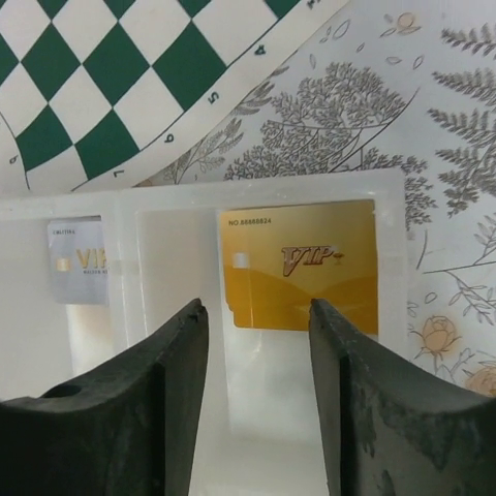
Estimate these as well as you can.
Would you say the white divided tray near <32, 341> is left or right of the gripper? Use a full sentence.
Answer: To grasp the white divided tray, the jaws have to slide left.
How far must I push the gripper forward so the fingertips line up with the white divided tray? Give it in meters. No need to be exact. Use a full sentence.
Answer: Depth-wise, along the approach, the white divided tray lies in front of the fingers by 0.06 m.
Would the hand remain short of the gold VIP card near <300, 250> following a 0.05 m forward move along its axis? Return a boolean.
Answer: true
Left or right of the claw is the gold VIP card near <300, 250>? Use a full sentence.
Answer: To reach the gold VIP card near <300, 250>, the hand has to go right.
